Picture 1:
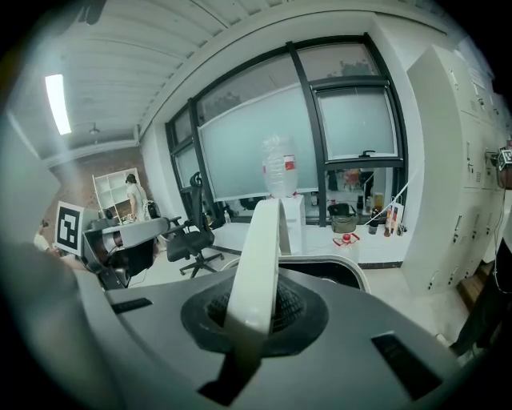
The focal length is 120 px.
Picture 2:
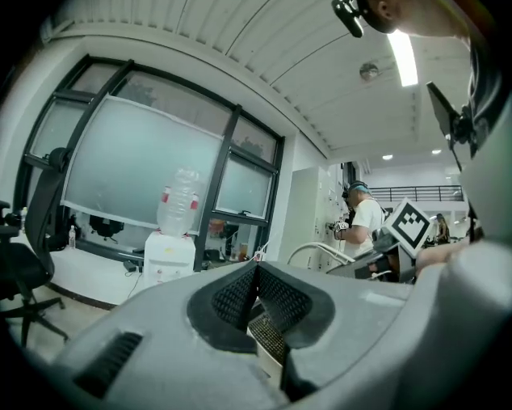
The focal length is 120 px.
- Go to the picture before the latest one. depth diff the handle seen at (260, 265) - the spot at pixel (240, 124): -1.3 m.
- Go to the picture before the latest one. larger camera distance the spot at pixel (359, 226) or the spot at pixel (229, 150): The spot at pixel (229, 150).
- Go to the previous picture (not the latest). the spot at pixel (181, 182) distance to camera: 2.3 m.
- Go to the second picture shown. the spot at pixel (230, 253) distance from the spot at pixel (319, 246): 1.7 m.
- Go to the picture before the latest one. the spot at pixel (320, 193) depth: 1.2 m.
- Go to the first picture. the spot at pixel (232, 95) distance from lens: 1.3 m.
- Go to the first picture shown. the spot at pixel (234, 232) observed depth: 1.7 m.
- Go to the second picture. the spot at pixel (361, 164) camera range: 5.8 m.
